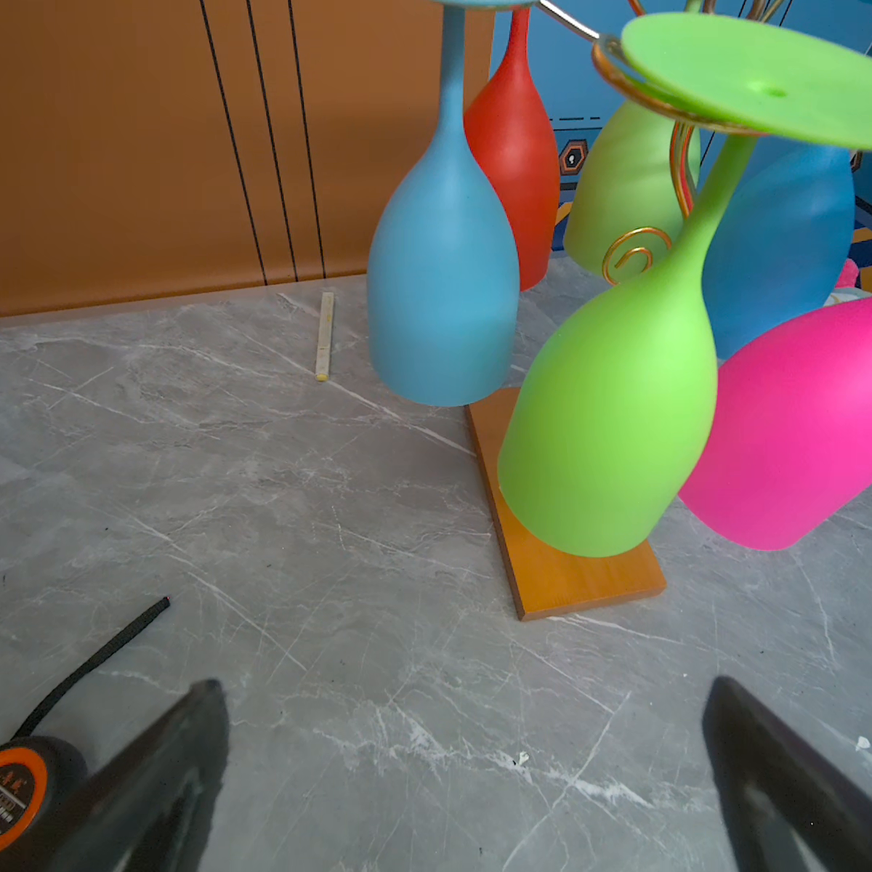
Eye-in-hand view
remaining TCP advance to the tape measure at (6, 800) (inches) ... 3.5
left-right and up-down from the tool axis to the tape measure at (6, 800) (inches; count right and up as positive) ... (-9.5, -7.5)
